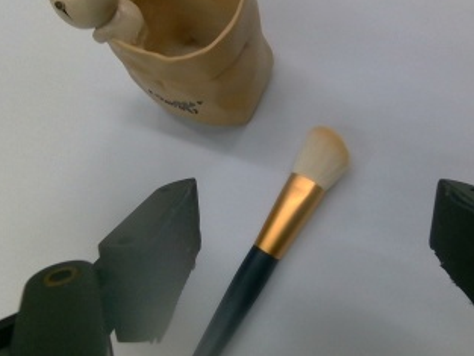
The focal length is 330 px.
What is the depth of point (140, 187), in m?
0.212
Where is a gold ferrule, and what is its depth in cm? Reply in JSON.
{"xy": [302, 193], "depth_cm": 18.3}
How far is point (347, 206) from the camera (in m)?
0.192
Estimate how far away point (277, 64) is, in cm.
22.4
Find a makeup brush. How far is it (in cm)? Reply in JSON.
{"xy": [321, 162], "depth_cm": 18.5}
